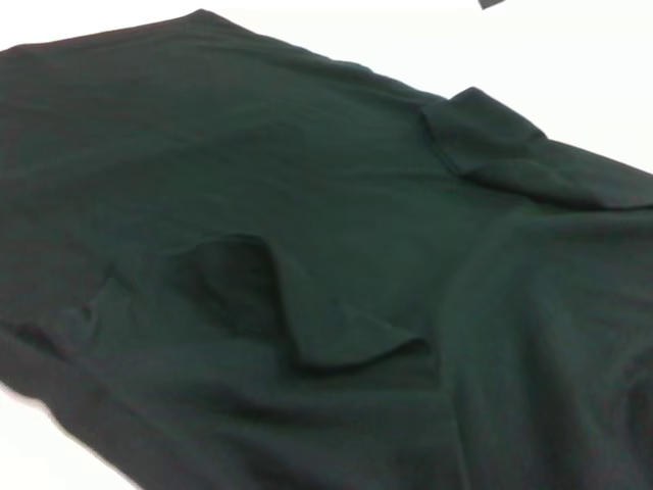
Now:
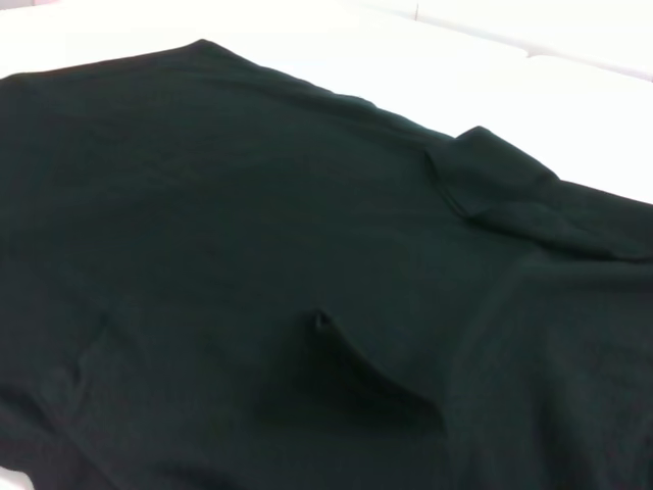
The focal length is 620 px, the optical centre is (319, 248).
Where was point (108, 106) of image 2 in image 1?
[109, 73]
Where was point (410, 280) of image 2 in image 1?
[404, 231]
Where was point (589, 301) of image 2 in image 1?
[576, 249]
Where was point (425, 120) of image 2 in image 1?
[421, 86]
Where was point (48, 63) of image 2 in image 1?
[49, 33]
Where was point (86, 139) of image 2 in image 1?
[88, 103]
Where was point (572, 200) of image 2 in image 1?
[563, 157]
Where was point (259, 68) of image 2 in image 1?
[257, 36]
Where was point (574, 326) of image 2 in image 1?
[561, 271]
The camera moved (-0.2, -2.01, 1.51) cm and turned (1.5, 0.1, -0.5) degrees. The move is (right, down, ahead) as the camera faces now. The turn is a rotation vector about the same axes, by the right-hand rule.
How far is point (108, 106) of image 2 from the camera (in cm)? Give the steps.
Match in image 1: (109, 73)
Lens distortion: small
With the camera's turn undone = (109, 73) rotated by (-1.5, -0.1, 0.5) degrees = (111, 88)
Disparity in y = 88 − 106 = -18 px
Pixels from centre = 88 − 248 = -160 px
Depth = (focal length × move down − pixels from centre × move ahead) / disparity = (620 × (-2.01) − (-160) × 1.51) / (-18) = (-1246.2 − (-241.6)) / (-18) = -1004.6 / (-18) = 55.8 cm
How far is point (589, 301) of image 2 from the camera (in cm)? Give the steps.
Match in image 1: (576, 249)
Lens distortion: small
With the camera's turn undone = (576, 249) rotated by (-1.5, -0.1, 0.5) degrees = (575, 267)
Disparity in y = 267 − 301 = -34 px
Pixels from centre = 267 − 248 = 19 px
Depth = (focal length × move down − pixels from centre × move ahead) / disparity = (620 × (-2.01) − 19 × 1.51) / (-34) = (-1246.2 − 28.69) / (-34) = -1274.89 / (-34) = 37.5 cm
